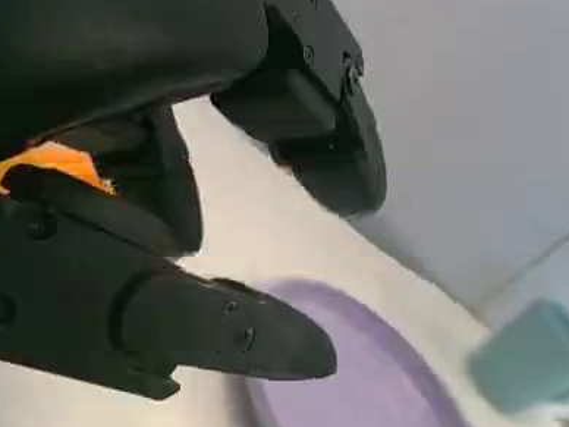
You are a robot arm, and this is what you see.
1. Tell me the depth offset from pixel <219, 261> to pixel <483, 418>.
114 millimetres behind.
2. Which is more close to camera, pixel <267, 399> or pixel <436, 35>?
The nearer one is pixel <267, 399>.
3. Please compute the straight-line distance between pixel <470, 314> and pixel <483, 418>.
About 169 millimetres, straight-line.
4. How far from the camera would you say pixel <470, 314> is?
662 millimetres.
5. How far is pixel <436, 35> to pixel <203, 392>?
Roughly 375 millimetres in a straight line.
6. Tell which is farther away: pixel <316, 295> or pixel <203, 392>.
Pixel <316, 295> is the farther one.
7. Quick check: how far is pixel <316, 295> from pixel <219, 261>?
approx 75 millimetres
